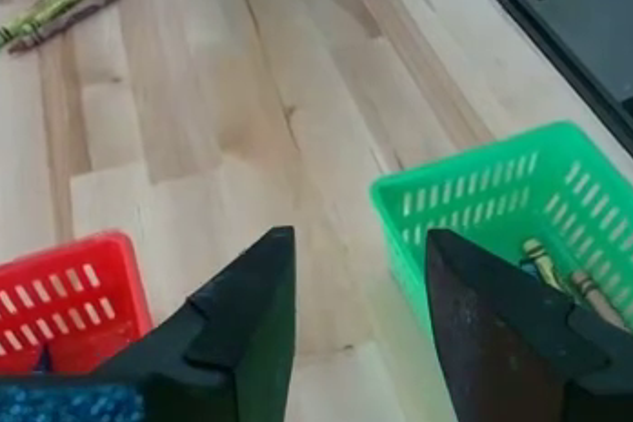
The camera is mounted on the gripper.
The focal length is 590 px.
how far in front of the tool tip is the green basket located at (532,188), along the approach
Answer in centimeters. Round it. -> ~18 cm
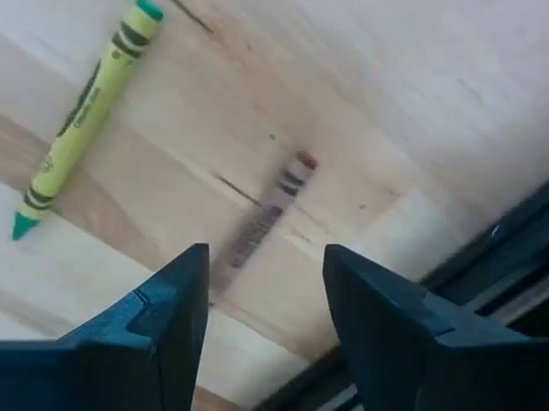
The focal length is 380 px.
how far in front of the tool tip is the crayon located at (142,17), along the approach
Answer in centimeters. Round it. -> ~3 cm
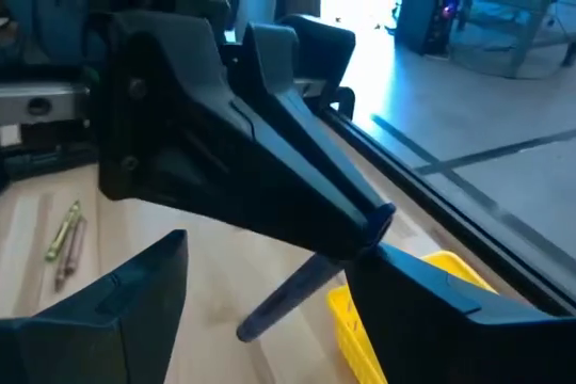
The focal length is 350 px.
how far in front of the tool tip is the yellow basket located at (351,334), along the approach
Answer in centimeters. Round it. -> ~8 cm
